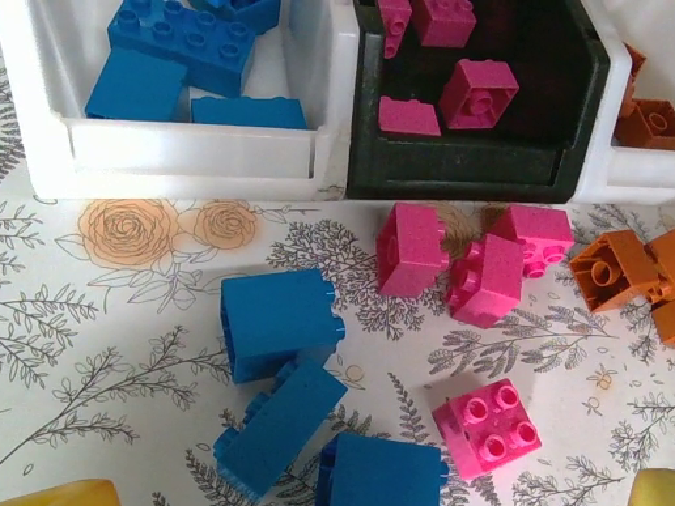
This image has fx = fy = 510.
Judging by the photo, is the blue lego at (253, 456) more to the left or more to the right than the blue brick at (378, 487)?

left

Relative to the black container at (526, 157), is the blue brick at (378, 487) on the left or the right in the image?

left

On the screen, which way vertically is the black container at (526, 157) from the blue brick at (378, 487)? Up or down?

up

To reach the black container at (526, 157) in this image, which way should the blue lego at (253, 456) go vertically?

up

Does moving the blue lego at (253, 456) to where the black container at (526, 157) is mean moving it farther from the camera or closer to the camera?

farther

